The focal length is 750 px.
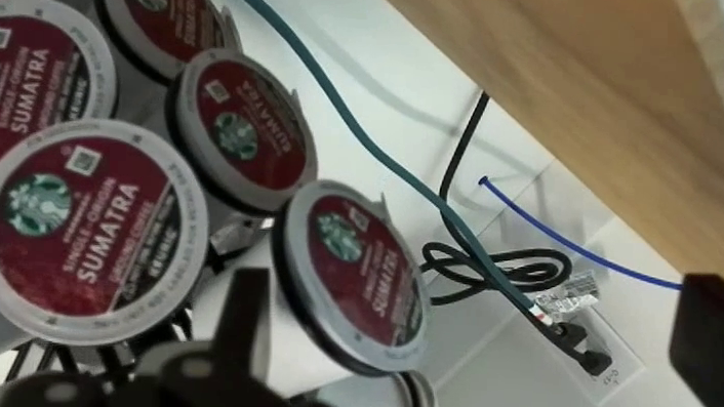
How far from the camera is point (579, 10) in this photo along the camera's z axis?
181 mm

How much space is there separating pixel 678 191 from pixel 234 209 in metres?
0.121

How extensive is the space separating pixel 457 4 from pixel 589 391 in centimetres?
67.4

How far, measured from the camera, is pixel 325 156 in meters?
0.647

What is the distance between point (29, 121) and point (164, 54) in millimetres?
52

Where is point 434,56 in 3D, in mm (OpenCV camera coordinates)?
(61, -125, 650)

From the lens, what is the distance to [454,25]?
289 mm

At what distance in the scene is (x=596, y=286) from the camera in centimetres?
80.9

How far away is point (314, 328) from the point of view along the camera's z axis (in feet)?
0.521

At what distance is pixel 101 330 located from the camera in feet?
0.489

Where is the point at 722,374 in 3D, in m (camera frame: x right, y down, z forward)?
(0.067, 0.032, 0.142)

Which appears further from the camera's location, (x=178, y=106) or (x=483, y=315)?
(x=483, y=315)

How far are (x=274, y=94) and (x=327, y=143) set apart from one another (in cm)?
40.7

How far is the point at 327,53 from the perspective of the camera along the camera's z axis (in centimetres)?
57.1

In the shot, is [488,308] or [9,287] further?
[488,308]

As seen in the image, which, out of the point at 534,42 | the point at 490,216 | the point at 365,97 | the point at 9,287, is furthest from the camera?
the point at 490,216

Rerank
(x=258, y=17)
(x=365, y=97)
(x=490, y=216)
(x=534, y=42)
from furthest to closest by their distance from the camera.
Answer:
(x=490, y=216) > (x=365, y=97) > (x=258, y=17) > (x=534, y=42)

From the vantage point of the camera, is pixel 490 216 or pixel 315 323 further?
pixel 490 216

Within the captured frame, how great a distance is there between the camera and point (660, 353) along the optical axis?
81.0 centimetres

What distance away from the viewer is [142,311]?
15.1 centimetres

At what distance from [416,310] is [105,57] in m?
0.102

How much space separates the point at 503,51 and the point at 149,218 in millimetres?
149

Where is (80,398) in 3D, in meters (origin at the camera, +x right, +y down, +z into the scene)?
(-0.040, 0.027, 0.103)
